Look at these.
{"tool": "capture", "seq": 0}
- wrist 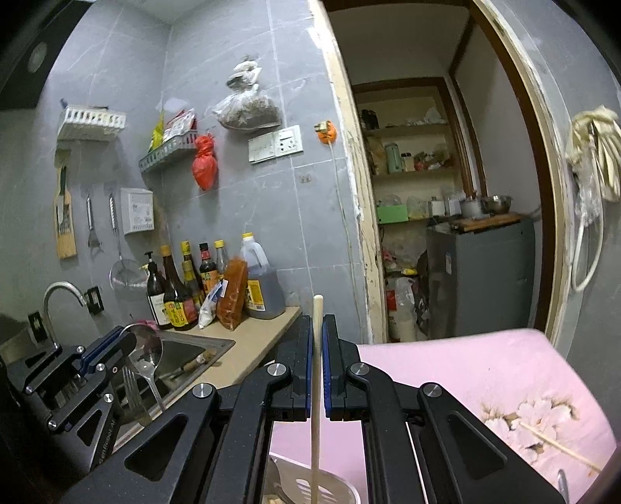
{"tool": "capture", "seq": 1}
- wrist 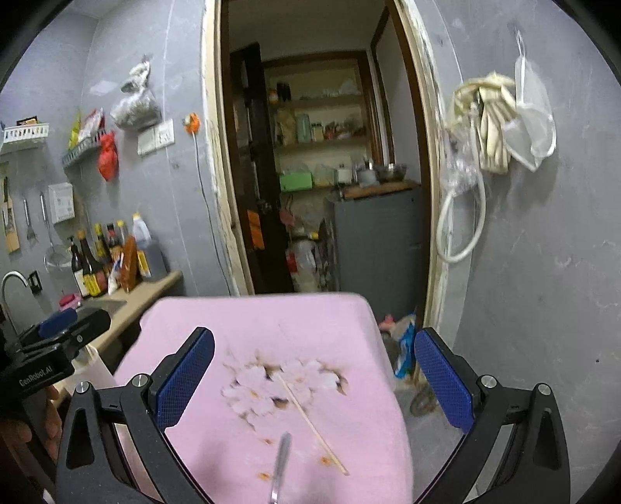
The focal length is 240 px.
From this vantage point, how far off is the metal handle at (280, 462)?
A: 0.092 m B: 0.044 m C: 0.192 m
C: 0.192 m
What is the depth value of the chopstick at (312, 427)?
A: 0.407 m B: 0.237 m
B: 0.237 m
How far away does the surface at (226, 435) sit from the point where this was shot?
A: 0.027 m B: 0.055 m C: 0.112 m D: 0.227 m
D: 0.227 m
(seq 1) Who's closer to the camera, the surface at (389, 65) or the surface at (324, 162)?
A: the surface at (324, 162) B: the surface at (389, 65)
B: the surface at (389, 65)
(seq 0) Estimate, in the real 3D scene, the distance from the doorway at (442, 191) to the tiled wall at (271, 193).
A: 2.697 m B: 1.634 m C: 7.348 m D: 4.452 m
B: 1.634 m
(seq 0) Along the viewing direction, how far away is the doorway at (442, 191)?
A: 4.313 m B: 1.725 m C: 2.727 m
B: 1.725 m
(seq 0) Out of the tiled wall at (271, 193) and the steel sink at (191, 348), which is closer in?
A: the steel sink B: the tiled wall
A: the steel sink
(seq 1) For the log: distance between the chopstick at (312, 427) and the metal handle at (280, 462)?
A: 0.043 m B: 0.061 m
B: 0.061 m
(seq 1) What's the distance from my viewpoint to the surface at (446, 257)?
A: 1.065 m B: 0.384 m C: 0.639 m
C: 0.639 m
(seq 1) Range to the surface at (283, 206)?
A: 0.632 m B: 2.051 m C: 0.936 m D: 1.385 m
B: 2.051 m
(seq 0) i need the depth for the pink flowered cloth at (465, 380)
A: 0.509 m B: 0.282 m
B: 0.282 m
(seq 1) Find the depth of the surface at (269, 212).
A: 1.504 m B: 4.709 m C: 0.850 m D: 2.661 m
A: 1.504 m
